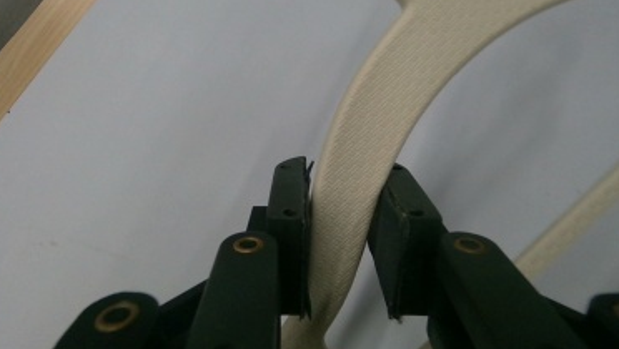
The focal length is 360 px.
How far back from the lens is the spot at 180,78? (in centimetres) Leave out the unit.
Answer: 20.0
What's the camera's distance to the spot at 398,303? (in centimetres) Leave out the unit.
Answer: 8.0
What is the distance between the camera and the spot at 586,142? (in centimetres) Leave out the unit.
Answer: 13.9
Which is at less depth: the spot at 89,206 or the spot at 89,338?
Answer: spot at 89,338
